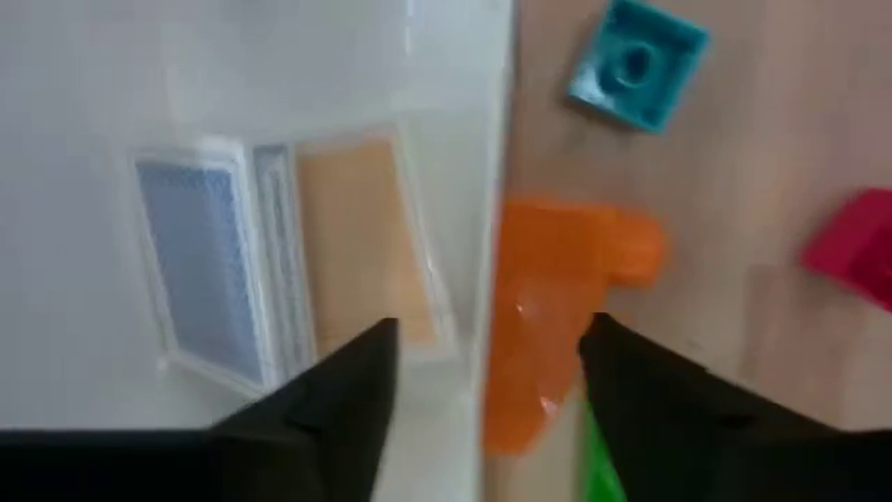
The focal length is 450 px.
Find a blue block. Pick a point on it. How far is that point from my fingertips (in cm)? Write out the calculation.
Where the fingertips would meet: pixel (491, 334), depth ≈ 11.0 cm
Blue block: pixel (639, 62), depth ≈ 13.9 cm
Forward = object depth - fingertip depth = 13.9 - 11.0 = 2.9 cm
Right of the fingertips ≈ 4.9 cm
Down from the fingertips ≈ -7.9 cm
Total distance = √(forward² + right² + down²) = √(2.9² + 4.9² + (-7.9)²) = 9.7 cm
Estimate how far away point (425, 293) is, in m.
0.188
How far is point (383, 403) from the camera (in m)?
0.090
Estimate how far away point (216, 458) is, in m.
0.038
